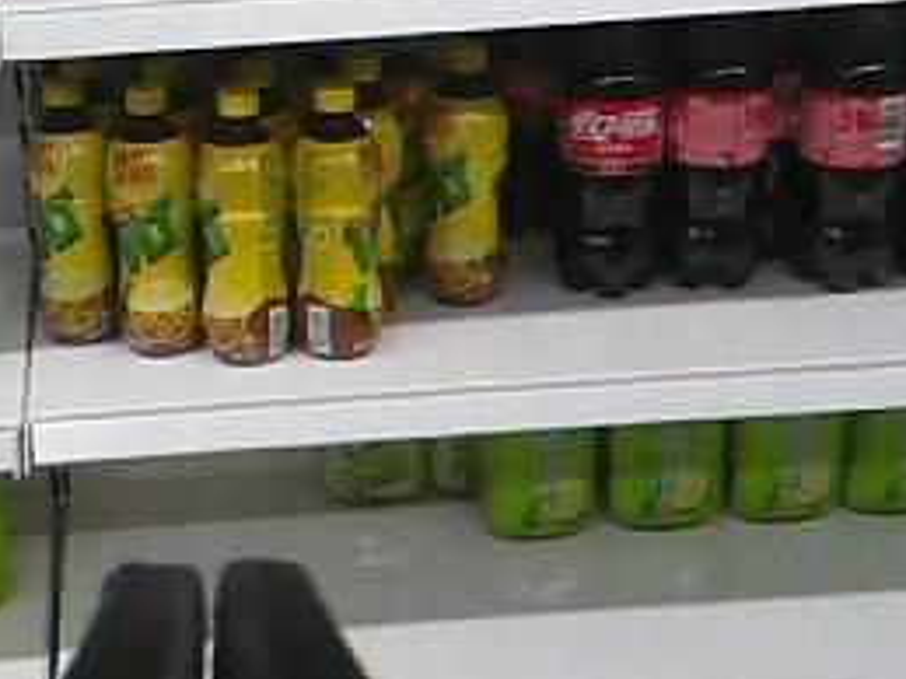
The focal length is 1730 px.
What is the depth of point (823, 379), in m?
1.057
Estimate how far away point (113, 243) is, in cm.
110.5
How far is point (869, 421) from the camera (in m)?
1.250
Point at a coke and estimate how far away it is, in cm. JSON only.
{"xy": [613, 92], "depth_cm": 110.7}
